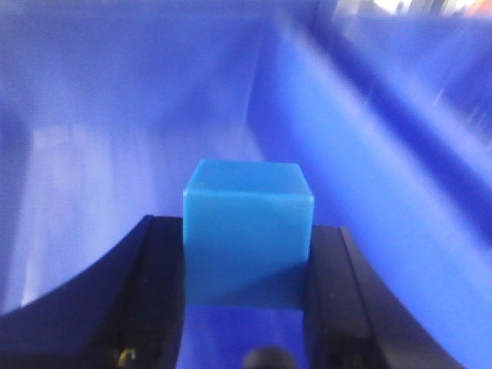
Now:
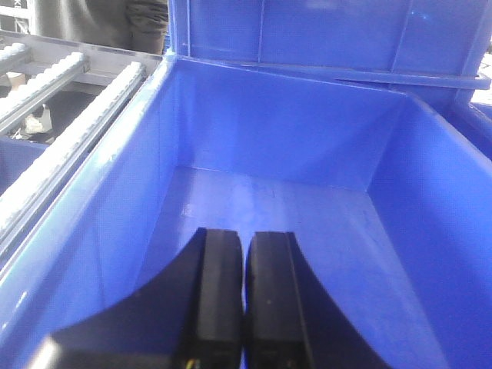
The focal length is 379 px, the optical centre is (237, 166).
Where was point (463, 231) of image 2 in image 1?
[329, 176]
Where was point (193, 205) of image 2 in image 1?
[32, 189]
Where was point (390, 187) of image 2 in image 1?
[264, 120]
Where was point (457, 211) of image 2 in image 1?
[322, 154]
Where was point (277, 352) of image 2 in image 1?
on the gripper
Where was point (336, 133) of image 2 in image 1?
[196, 66]
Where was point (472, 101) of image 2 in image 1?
[339, 5]
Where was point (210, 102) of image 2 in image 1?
[20, 50]
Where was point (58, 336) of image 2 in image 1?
on the gripper
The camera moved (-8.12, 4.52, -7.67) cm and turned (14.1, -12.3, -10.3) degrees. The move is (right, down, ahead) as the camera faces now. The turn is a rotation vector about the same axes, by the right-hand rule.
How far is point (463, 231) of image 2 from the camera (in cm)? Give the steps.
Same point in image 1: (329, 176)
Lens distortion: small
Corrected for the turn = (329, 176) rotated by (-14.1, 12.3, 10.3) degrees = (415, 303)
Disparity in y = 303 − 231 = 72 px
Pixels from centre = 303 − 166 = 137 px
Depth = (focal length × move down − pixels from centre × move ahead) ÷ disparity = (379 × 4.52 − 137 × (-7.67)) ÷ 72 = (1713.08 − (-1050.79)) ÷ 72 = 2763.87 ÷ 72 = 38.4 cm
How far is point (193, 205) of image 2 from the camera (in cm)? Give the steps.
Same point in image 1: (32, 189)
Lens distortion: small
Corrected for the turn = (32, 189) rotated by (-14.1, 12.3, 10.3) degrees = (114, 251)
Disparity in x = 114 − 193 = -79 px
Pixels from centre = 114 − 237 = -123 px
Depth = (focal length × move right − pixels from centre × move ahead) ÷ disparity = (379 × (-8.12) − (-123) × (-7.67)) ÷ (-79) = (-3077.48 − 943.41) ÷ (-79) = -4020.89 ÷ (-79) = 50.9 cm
